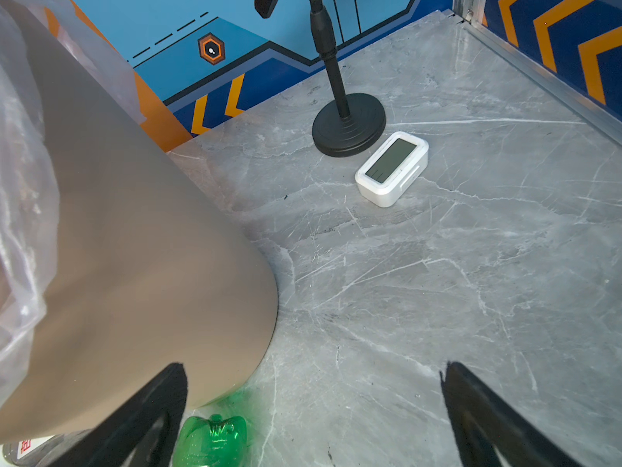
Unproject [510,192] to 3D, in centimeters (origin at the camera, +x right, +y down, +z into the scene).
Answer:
(21.8, -4.2, 28.2)

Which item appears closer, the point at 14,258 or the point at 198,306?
the point at 14,258

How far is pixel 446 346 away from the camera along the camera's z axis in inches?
9.54

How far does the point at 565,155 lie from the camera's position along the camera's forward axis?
27.9 cm

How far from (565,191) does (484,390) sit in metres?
0.294

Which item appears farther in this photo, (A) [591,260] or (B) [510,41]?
(B) [510,41]

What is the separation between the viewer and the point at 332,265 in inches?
12.44

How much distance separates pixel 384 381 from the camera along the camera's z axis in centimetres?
24.7

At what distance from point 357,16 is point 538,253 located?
0.465 metres

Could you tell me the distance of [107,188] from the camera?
129 mm

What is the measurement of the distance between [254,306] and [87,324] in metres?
0.146

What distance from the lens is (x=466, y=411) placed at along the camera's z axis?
0.081 meters

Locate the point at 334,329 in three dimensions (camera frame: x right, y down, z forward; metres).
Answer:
(0.026, 0.096, 0.283)

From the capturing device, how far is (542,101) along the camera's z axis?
0.316 m

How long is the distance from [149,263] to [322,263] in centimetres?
20.1

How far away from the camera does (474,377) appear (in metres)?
0.081

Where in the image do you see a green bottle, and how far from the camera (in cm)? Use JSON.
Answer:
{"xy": [211, 441], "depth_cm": 23.2}

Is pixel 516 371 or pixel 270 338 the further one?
pixel 270 338
